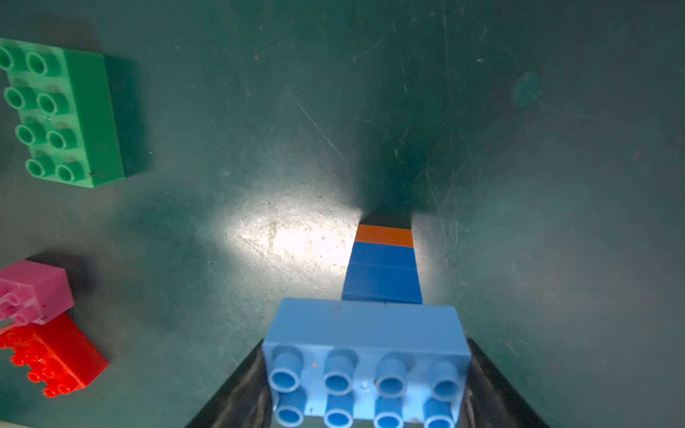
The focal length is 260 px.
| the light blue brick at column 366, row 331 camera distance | 8 cm |
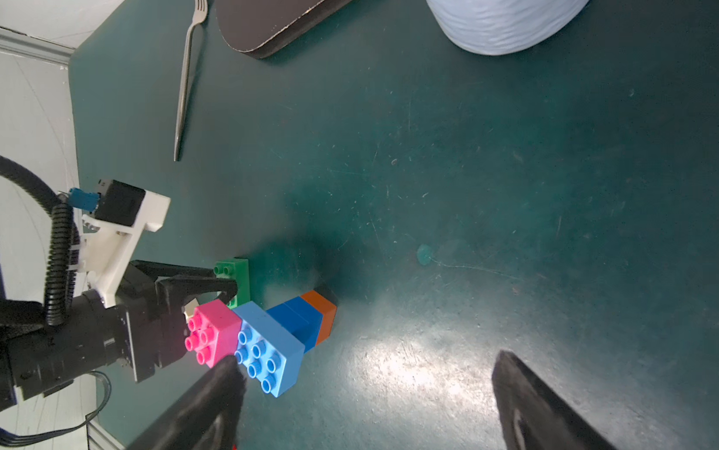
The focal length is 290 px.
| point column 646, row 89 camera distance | 16 cm |
